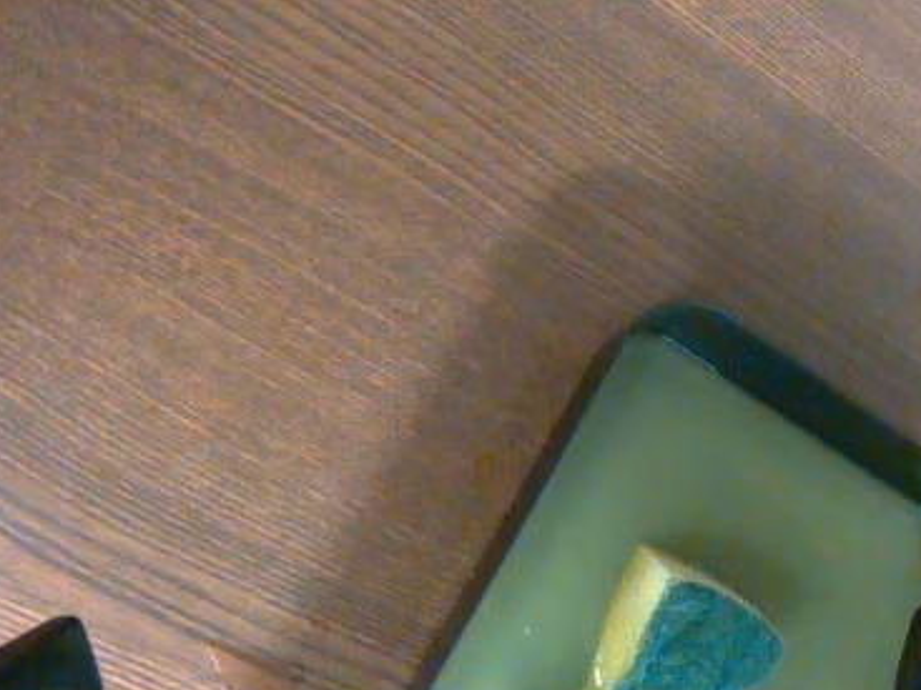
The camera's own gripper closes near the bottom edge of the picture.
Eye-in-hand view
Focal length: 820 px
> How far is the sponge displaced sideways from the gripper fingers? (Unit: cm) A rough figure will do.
6 cm to the right.
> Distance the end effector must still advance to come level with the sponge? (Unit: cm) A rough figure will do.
13 cm.
